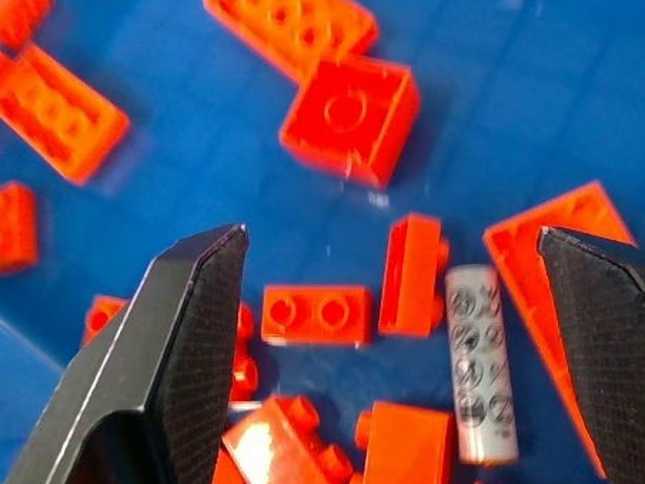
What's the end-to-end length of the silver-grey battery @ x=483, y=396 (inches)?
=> 1.9 inches
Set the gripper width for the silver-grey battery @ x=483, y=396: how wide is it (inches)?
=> 0.5 inches
